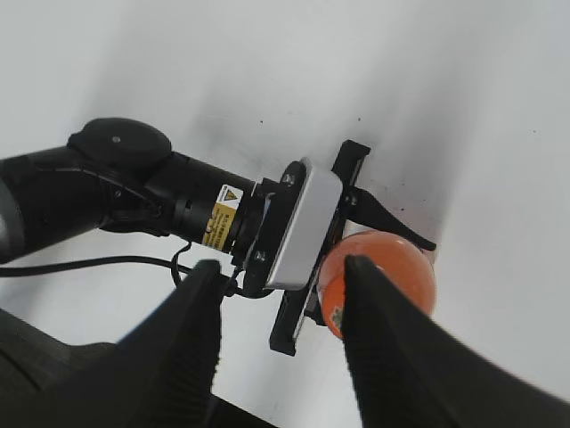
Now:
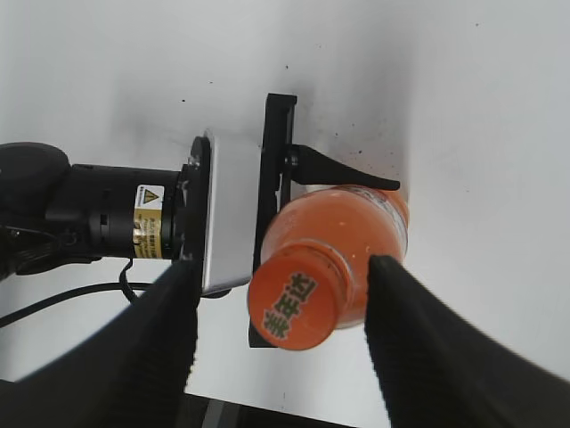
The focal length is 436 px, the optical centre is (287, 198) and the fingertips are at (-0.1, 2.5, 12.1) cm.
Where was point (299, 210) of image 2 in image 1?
[362, 243]
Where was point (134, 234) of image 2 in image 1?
[208, 224]
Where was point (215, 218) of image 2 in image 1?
[293, 230]
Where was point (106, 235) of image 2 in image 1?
[186, 218]
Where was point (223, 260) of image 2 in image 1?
[289, 265]
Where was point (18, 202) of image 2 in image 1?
[129, 170]
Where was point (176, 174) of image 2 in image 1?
[254, 184]
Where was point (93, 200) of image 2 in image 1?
[185, 185]
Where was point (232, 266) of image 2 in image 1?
[295, 271]
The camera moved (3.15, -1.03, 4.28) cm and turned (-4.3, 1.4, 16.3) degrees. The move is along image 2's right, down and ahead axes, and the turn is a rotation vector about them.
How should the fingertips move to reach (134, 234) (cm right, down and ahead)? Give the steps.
Match in image 1: (208, 224)
Lens distortion: small
Corrected for the turn = (208, 224) rotated by (4.3, -1.4, -16.3) degrees = (203, 214)
Disparity in x = 203 - 134 = 69 px
Pixels from centre = 203 - 287 = -84 px
Depth = (focal length × move right - pixels from centre × move ahead) / disparity = (436 × 3.15 - (-84) × 4.28) / 69 = (1373.4 - (-359.52)) / 69 = 1732.92 / 69 = 25.1 cm
Right of the camera = (x - centre x) × depth / focal length = (134 - 287) × 25.1 / 436 = -8.8 cm
Down from the camera = (y - centre y) × depth / focal length = (234 - 198) × 25.1 / 436 = 2.1 cm
From the fingertips = (right, down, depth) - fingertips = (-8.8, 2.1, 25.1) - (-0.1, 2.5, 12.1) = (-8.7, -0.4, 13.0) cm
Is that point where the fingertips would close? no
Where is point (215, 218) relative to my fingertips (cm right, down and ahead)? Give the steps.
Match in image 1: (293, 230)
Lens distortion: small
Corrected for the turn = (293, 230) rotated by (4.3, -1.4, -16.3) degrees = (287, 196)
Disparity in x = 287 - 215 = 72 px
Pixels from centre = 287 - 287 = 0 px
Depth = (focal length × move right - pixels from centre × move ahead) / disparity = (436 × 3.15 - 0 × 4.28) / 72 = (1373.4 - 0) / 72 = 1373.4 / 72 = 19.1 cm
Right of the camera = (x - centre x) × depth / focal length = (215 - 287) × 19.1 / 436 = -3.2 cm
Down from the camera = (y - centre y) × depth / focal length = (218 - 198) × 19.1 / 436 = 0.9 cm
From the fingertips = (right, down, depth) - fingertips = (-3.2, 0.9, 19.1) - (-0.1, 2.5, 12.1) = (-3.1, -1.6, 7.0) cm
Is that point where the fingertips would close? no
